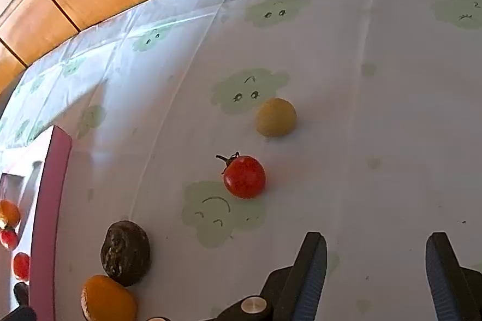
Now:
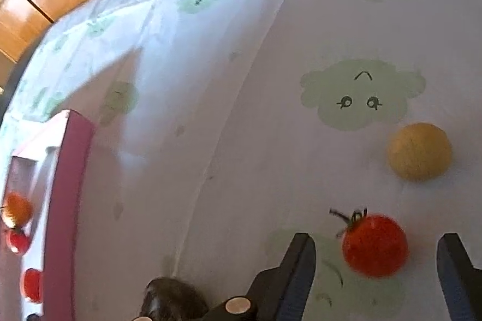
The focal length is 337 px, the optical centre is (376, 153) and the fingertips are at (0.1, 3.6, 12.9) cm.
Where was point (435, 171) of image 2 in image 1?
[282, 128]
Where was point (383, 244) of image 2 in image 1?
[248, 174]
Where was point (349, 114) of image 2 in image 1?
[239, 104]
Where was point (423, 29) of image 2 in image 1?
[292, 43]
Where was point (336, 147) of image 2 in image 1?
[230, 125]
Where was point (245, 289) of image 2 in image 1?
[171, 229]
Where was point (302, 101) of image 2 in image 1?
[211, 101]
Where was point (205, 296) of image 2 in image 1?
[146, 232]
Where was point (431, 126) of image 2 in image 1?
[281, 100]
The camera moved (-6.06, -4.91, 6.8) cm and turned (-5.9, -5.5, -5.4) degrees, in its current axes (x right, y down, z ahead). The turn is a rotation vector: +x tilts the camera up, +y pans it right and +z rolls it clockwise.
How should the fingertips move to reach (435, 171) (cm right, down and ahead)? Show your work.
Match in image 1: (282, 128)
Lens distortion: small
Without the rotation = (282, 128) rotated by (5.9, 5.5, 5.4) degrees = (319, 86)
Parallax in x = 319 - 435 = -116 px
Pixels from centre = 319 - 376 = -57 px
Depth = (focal length · move right - pixels from centre · move ahead) / parallax = (337 · (-6.06) - (-57) · 6.8) / (-116) = (-2042.22 - (-387.6)) / (-116) = -1654.62 / (-116) = 14.3 cm
Right of the camera = (x - centre x) · depth / focal length = (435 - 376) · 14.3 / 337 = 2.5 cm
Down from the camera = (y - centre y) · depth / focal length = (171 - 153) · 14.3 / 337 = 0.8 cm
From the fingertips = (right, down, depth) - fingertips = (2.5, 0.8, 14.3) - (0.1, 3.6, 12.9) = (2.4, -2.8, 1.4) cm
If I closed now, would that point be between the fingertips? no
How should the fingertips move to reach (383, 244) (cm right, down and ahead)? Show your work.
Match in image 1: (248, 174)
Lens distortion: small
Without the rotation = (248, 174) rotated by (5.9, 5.5, 5.4) degrees = (284, 129)
Parallax in y = 129 - 244 = -115 px
Pixels from centre = 129 - 153 = -24 px
Depth = (focal length · move down - pixels from centre · move ahead) / parallax = (337 · (-4.91) - (-24) · 6.8) / (-115) = (-1654.67 - (-163.2)) / (-115) = -1491.47 / (-115) = 13.0 cm
Right of the camera = (x - centre x) · depth / focal length = (383 - 376) · 13.0 / 337 = 0.3 cm
Down from the camera = (y - centre y) · depth / focal length = (244 - 153) · 13.0 / 337 = 3.5 cm
From the fingertips = (right, down, depth) - fingertips = (0.3, 3.5, 13.0) - (0.1, 3.6, 12.9) = (0.2, -0.1, 0.1) cm
If I closed now, would that point be between the fingertips? yes
